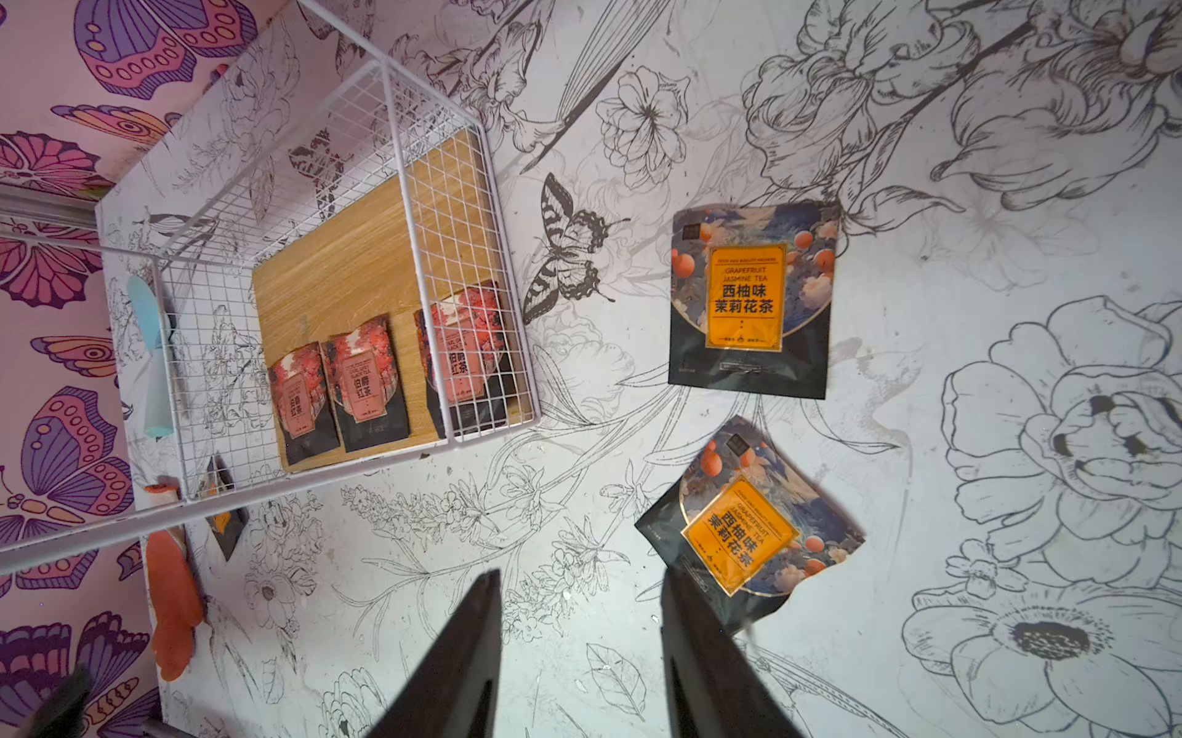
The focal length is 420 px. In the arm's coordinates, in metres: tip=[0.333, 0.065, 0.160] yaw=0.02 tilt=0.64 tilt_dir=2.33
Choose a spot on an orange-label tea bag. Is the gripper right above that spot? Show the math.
Orange-label tea bag: at (740, 529)
Spot straight below the gripper: (707, 458)
Offset right in the image ≈ 0.018 m
Offset up in the image ≈ -0.031 m
Image right, in the arm's axes = (cos(yaw), sin(yaw)) = (cos(0.02), sin(0.02)) = (1.000, 0.020)
Image up, in the arm's axes = (-sin(yaw), cos(yaw)) = (-0.020, 1.000)
Move = offset right × image right + offset up × image up = 0.018 × (1.000, 0.020) + (-0.031) × (-0.020, 1.000) = (0.019, -0.031) m
Target = tip + move = (0.333, 0.065) + (0.019, -0.031) = (0.352, 0.034) m
Length of the move = √(0.019² + (-0.031)²) = 0.036 m
Lined up (within 0.02 m)? 0.036 ≥ 0.02, so no
